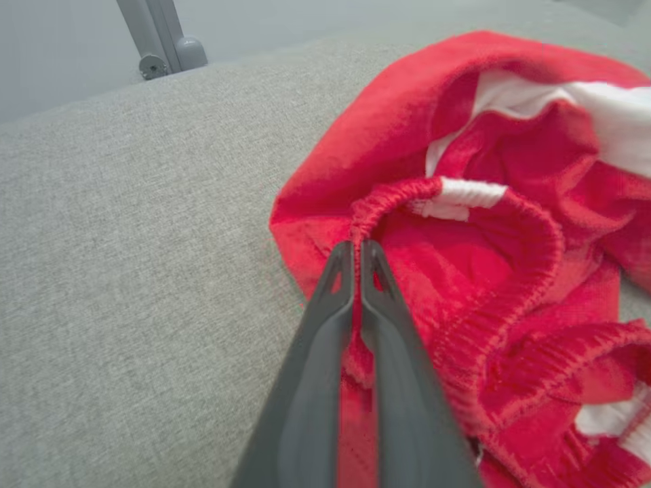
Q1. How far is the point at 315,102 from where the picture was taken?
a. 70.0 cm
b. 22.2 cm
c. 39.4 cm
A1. b

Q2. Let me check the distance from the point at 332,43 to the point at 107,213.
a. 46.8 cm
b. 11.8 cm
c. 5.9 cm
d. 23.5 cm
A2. d

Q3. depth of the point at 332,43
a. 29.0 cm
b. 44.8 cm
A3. a

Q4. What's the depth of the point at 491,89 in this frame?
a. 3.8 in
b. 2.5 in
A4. a

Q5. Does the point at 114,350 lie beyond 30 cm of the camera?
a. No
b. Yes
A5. a

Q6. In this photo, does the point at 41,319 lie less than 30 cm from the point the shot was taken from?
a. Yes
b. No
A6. a

